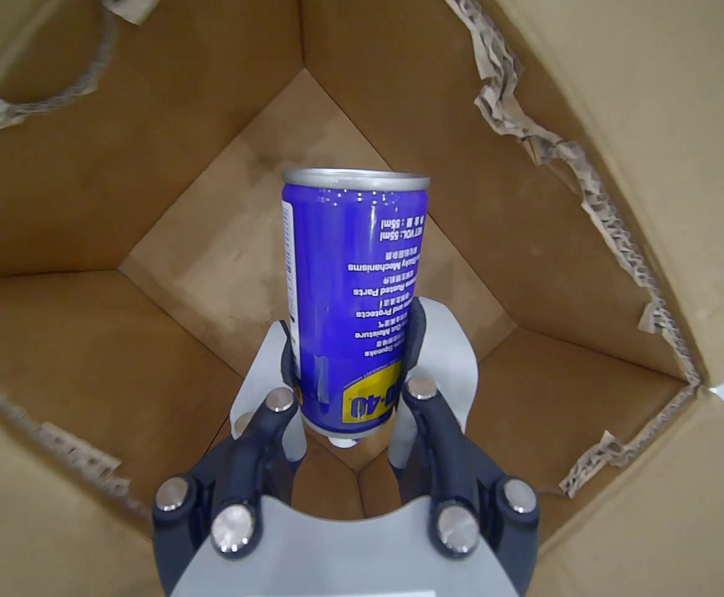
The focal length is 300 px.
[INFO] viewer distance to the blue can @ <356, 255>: 7.9 cm
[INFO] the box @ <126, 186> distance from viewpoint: 16.5 cm
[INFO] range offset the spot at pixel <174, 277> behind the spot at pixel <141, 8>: 14.6 cm
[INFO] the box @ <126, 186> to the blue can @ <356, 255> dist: 16.7 cm
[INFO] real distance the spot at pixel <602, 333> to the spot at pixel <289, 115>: 26.8 cm
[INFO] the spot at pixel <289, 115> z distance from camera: 23.4 cm
